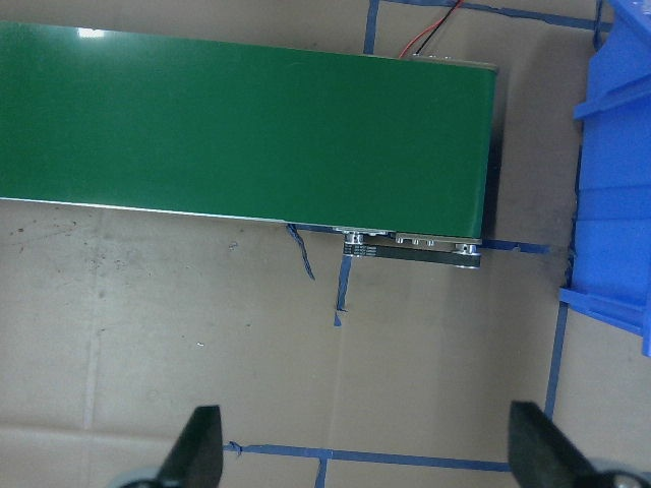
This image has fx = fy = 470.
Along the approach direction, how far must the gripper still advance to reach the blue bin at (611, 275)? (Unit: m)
0.272m.
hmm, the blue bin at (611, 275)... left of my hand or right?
Right.
